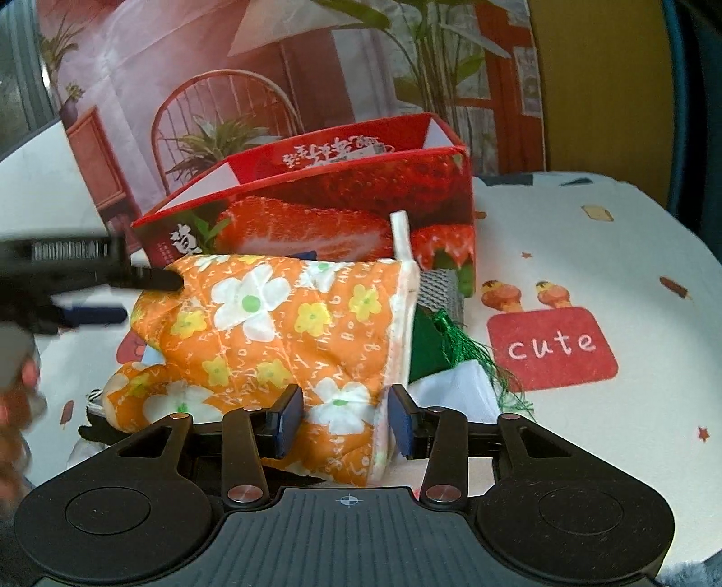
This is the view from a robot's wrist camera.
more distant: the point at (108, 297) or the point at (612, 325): The point at (108, 297).
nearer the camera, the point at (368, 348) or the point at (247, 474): The point at (247, 474).
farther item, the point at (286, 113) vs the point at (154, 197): The point at (154, 197).
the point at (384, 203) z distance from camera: 22.7 centimetres.
